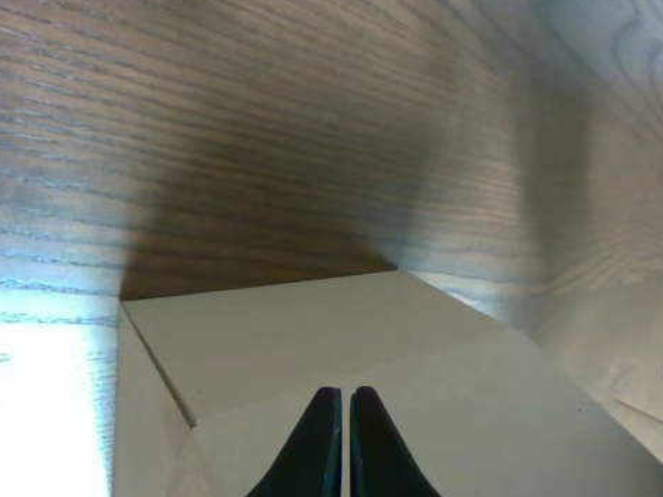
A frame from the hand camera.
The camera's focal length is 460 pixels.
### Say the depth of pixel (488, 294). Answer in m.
0.424 m

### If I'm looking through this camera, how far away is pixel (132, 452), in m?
0.208 m

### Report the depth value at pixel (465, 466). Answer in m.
0.162 m

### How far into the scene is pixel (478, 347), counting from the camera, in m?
0.233 m

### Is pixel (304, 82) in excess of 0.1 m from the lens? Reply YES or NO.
YES

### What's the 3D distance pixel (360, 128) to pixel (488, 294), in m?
0.233 m

